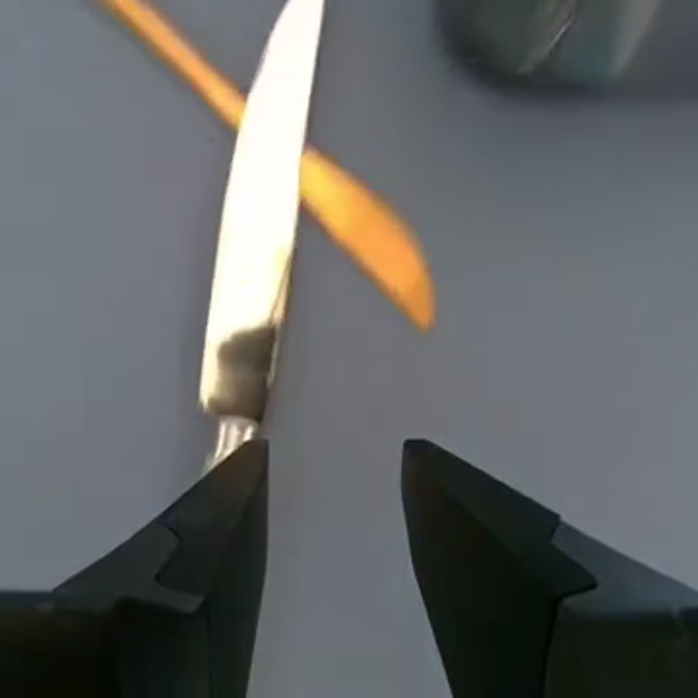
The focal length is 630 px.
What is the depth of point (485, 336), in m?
0.169
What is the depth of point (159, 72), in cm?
17.5
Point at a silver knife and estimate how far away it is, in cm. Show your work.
Position in the image: (262, 183)
Opposite edges: (219, 228), (292, 238)
Apparent size = √((292 - 219)² + (238 - 228)²) = 74 px
Physical size ≈ 2.0 cm
Distance = focal length · physical size / apparent size = 630 · 2.0 / 74 = 17.0 cm
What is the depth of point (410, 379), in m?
0.169
